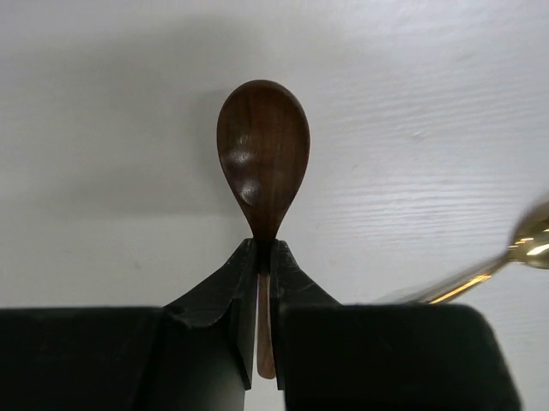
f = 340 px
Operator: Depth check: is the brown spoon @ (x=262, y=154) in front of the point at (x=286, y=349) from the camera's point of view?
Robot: No
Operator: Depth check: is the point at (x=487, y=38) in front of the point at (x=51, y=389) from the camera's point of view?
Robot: No
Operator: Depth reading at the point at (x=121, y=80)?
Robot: Roughly 144mm
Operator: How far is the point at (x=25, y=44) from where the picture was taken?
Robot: Roughly 137mm
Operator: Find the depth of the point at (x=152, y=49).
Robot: Roughly 139mm
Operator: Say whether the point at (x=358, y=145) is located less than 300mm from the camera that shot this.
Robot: Yes
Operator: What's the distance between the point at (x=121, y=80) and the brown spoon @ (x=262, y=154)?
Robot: Roughly 78mm
